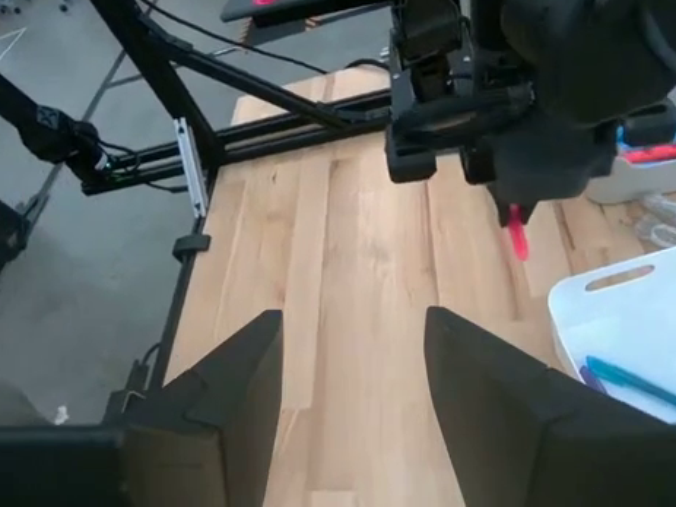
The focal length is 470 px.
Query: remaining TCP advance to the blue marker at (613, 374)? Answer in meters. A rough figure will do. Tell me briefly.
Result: Estimated 0.25 meters.
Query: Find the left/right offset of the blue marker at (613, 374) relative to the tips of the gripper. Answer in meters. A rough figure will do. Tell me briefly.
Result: Maybe 0.25 meters right.
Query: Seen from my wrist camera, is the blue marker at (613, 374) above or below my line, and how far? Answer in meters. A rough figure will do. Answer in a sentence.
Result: Nudge it 0.19 meters down.
